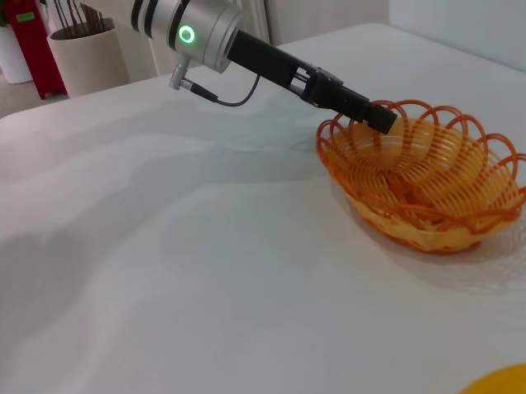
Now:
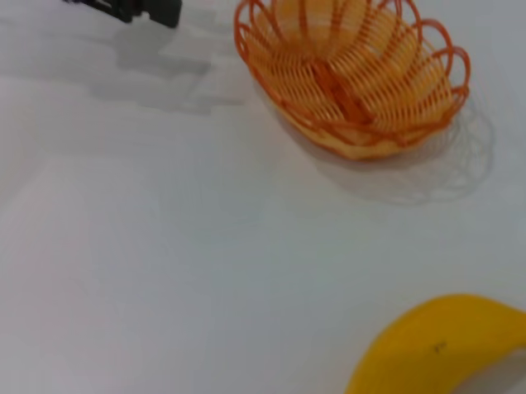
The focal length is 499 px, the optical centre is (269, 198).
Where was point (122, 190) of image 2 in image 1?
[208, 270]
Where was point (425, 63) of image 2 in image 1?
[492, 170]
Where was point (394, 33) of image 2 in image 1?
[462, 148]
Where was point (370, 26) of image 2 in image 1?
[439, 144]
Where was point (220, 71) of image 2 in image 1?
[301, 180]
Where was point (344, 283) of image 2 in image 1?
[419, 362]
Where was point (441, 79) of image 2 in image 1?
[508, 182]
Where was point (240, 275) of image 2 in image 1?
[313, 348]
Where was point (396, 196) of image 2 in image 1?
[471, 285]
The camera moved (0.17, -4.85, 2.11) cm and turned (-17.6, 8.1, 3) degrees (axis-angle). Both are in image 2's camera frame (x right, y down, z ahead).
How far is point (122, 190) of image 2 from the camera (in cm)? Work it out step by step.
Match in image 1: (208, 270)
Lens distortion: small
Without the rotation = (208, 270) rotated by (17.6, -8.1, -3) degrees = (134, 120)
Shift in y = 120 - 190 = -70 px
Pixels from centre = 120 - 198 = -78 px
Depth = (focal length * move down - pixels from centre * move ahead) / shift = (499 * (-4.85) - (-78) * 2.11) / (-70) = (-2420.15 - (-164.58)) / (-70) = -2255.57 / (-70) = 32.2 cm
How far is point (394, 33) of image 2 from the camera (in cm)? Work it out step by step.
Match in image 1: (462, 148)
Lens distortion: small
Without the rotation = (462, 148) rotated by (17.6, -8.1, -3) degrees = (390, -20)
Shift in y = -20 - 33 = -53 px
Pixels from centre = -20 - 198 = -218 px
Depth = (focal length * move down - pixels from centre * move ahead) / shift = (499 * (-4.85) - (-218) * 2.11) / (-53) = (-2420.15 - (-459.98)) / (-53) = -1960.17 / (-53) = 37.0 cm
